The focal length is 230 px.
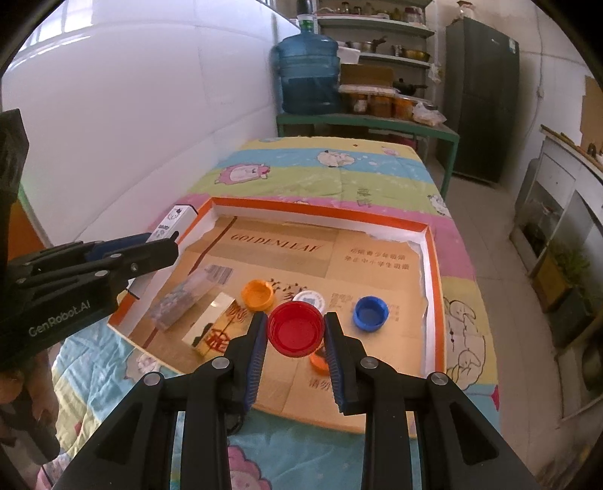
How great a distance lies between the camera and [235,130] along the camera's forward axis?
586mm

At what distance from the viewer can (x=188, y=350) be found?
18.5cm

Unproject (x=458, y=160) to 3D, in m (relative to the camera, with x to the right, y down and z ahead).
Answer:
(1.344, -0.820, 1.482)

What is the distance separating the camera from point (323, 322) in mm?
116

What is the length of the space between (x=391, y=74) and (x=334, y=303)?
1.094m

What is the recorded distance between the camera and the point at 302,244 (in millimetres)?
274

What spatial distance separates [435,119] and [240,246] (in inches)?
39.06

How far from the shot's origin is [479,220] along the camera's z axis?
3.770 feet

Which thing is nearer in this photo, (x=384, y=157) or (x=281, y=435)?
(x=281, y=435)

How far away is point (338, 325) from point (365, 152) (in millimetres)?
515

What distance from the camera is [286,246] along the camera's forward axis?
27.3 centimetres

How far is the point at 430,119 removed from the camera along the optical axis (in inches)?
29.08

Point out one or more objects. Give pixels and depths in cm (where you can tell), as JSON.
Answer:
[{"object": "clear plastic case", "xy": [181, 302]}, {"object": "red bottle cap", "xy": [296, 332], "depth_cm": 11.8}, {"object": "orange cap", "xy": [257, 295], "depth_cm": 21.7}, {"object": "white cap", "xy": [311, 300]}, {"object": "blue cap", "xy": [371, 313], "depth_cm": 19.7}, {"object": "gold box", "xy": [215, 330], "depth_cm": 19.9}]

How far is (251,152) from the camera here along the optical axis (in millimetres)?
553

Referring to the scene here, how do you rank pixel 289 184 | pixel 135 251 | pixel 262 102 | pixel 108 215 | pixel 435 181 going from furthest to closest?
pixel 435 181 > pixel 262 102 > pixel 289 184 > pixel 108 215 > pixel 135 251

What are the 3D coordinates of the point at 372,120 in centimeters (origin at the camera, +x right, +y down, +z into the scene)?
(30.6, -56.1, 79.2)

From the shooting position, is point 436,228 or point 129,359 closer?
point 129,359

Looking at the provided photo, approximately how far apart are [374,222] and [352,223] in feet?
0.092
